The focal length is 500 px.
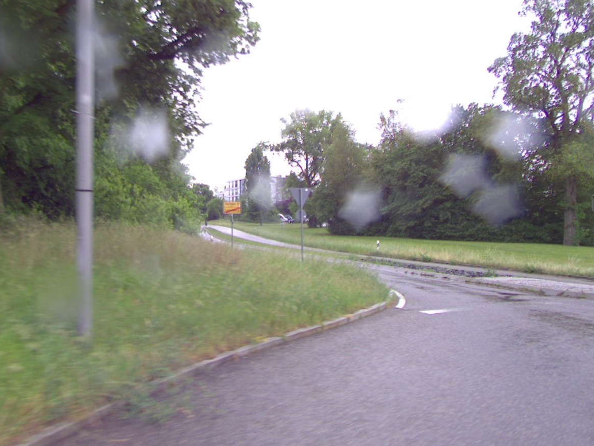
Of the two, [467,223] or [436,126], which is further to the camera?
[436,126]

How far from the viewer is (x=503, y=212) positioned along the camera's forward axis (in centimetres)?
5486

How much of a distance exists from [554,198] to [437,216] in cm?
1278

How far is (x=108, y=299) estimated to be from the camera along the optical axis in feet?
19.4

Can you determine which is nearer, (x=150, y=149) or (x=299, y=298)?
(x=299, y=298)

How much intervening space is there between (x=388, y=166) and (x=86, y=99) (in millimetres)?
57711

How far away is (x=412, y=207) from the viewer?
5707 centimetres

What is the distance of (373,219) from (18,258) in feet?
214

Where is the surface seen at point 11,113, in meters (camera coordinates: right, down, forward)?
(-5.79, -2.15, 9.51)

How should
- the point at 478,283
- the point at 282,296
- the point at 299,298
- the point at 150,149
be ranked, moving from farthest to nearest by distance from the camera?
1. the point at 478,283
2. the point at 150,149
3. the point at 282,296
4. the point at 299,298

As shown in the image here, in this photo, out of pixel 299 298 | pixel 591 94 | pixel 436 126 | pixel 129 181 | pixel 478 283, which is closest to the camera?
pixel 299 298

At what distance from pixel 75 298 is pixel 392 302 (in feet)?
21.8

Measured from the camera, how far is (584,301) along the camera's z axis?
12850mm

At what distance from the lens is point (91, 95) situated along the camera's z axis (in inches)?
183

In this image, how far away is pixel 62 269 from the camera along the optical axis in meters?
6.52

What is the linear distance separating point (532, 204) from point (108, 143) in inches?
1810

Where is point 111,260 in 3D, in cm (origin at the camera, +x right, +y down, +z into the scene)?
(-292, 56, 762)

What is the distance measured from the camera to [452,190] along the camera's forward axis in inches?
2170

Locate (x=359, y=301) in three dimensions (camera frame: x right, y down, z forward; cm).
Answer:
(107, 134, 922)

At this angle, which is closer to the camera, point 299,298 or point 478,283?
point 299,298

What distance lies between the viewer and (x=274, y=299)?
7509 millimetres

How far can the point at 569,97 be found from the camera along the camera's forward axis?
4848cm

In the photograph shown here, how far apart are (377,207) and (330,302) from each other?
191ft
